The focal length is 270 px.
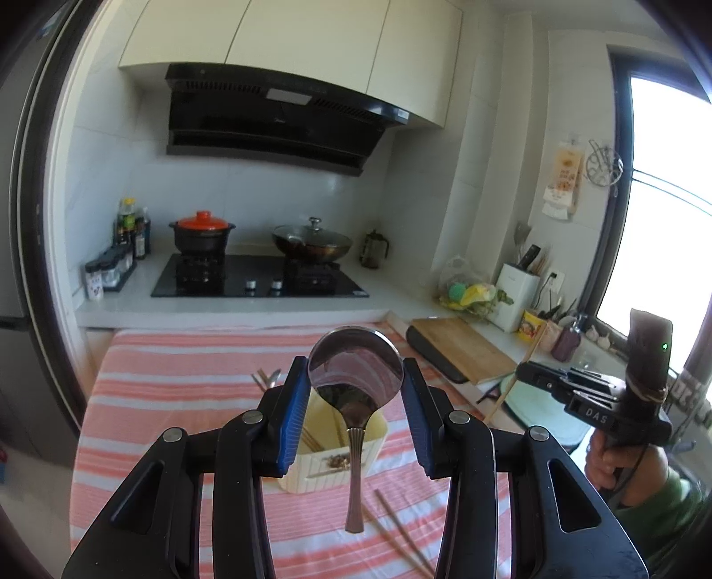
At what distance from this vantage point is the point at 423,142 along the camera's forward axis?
108.0cm

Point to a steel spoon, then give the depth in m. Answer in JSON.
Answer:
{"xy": [355, 379], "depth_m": 0.114}

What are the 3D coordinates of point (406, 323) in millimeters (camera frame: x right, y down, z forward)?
(169, 91, 867)

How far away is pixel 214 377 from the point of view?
529mm

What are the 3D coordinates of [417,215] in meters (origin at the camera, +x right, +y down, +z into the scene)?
(0.279, -0.345, 1.143)

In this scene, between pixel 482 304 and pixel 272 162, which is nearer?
pixel 482 304

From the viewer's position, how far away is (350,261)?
4.628ft

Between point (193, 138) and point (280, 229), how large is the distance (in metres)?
0.538

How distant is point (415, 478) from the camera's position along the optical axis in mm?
404

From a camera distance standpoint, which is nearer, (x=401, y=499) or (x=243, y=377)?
(x=401, y=499)

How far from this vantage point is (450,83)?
869 mm

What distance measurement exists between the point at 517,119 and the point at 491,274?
0.681 meters

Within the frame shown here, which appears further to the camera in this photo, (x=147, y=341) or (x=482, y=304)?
(x=482, y=304)

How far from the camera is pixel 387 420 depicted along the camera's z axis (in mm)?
529

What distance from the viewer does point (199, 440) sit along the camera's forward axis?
0.066m

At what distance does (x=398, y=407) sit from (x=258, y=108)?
41.99 inches

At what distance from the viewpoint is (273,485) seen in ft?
1.128

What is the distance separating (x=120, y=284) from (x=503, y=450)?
3.252 ft
